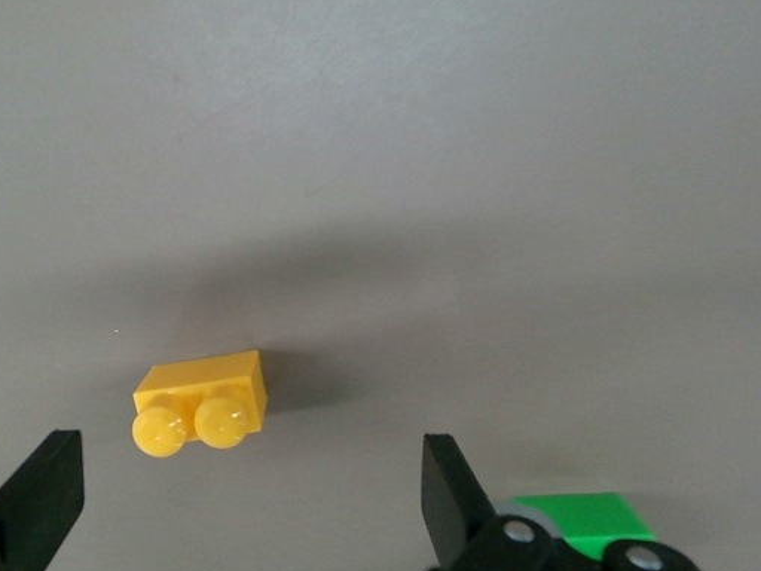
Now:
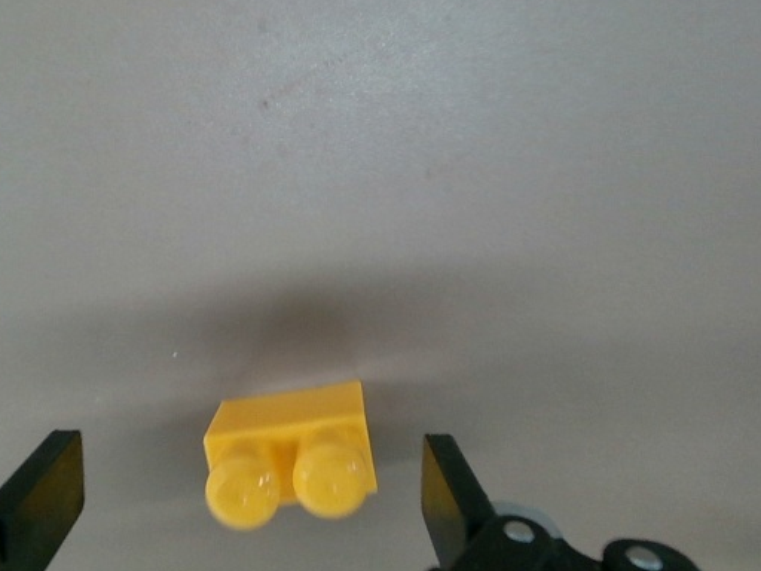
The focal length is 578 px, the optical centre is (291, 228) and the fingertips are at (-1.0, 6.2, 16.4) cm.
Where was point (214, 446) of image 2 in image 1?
[141, 399]
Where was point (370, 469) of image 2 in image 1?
[254, 415]
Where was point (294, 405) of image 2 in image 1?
[204, 370]
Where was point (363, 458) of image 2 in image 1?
[247, 408]
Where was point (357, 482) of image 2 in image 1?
[239, 425]
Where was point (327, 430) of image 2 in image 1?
[222, 388]
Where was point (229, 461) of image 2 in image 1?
[150, 410]
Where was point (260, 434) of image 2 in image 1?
[174, 391]
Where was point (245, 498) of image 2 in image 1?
[160, 435]
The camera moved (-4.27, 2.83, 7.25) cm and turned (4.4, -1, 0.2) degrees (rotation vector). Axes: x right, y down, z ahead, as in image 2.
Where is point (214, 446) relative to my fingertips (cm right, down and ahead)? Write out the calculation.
Match in image 1: (141, 399)
Lens distortion: small
Corrected for the turn = (141, 399) rotated by (-4.4, 1, -0.2) degrees = (149, 448)
Parallax in x = 149 − 214 = -65 px
Pixels from centre = 149 − 291 = -142 px
Depth = (focal length × move right − pixels from centre × move ahead) ÷ parallax = (578 × (-4.27) − (-142) × 7.25) ÷ (-65) = (-2468.06 − (-1029.5)) ÷ (-65) = -1438.56 ÷ (-65) = 22.1 cm
Right of the camera = (x − centre x) × depth ÷ focal length = (214 − 291) × 22.1 ÷ 578 = -2.9 cm
Down from the camera = (y − centre y) × depth ÷ focal length = (446 − 228) × 22.1 ÷ 578 = 8.3 cm
From the fingertips = (right, down, depth) − fingertips = (-2.9, 8.3, 22.1) − (-1.0, 6.2, 16.4) = (-1.9, 2.1, 5.7) cm
Would closing now pinch that exact spot? no
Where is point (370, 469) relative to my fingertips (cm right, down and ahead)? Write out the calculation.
Match in image 1: (254, 415)
Lens distortion: small
Corrected for the turn = (254, 415) rotated by (-4.4, 1, -0.2) degrees = (264, 465)
Parallax in x = 264 − 370 = -106 px
Pixels from centre = 264 − 291 = -27 px
Depth = (focal length × move right − pixels from centre × move ahead) ÷ parallax = (578 × (-4.27) − (-27) × 7.25) ÷ (-106) = (-2468.06 − (-195.75)) ÷ (-106) = -2272.31 ÷ (-106) = 21.4 cm
Right of the camera = (x − centre x) × depth ÷ focal length = (370 − 291) × 21.4 ÷ 578 = 2.9 cm
Down from the camera = (y − centre y) × depth ÷ focal length = (469 − 228) × 21.4 ÷ 578 = 8.9 cm
From the fingertips = (right, down, depth) − fingertips = (2.9, 8.9, 21.4) − (-1.0, 6.2, 16.4) = (3.9, 2.7, 5.0) cm
Would closing now pinch that exact spot? no
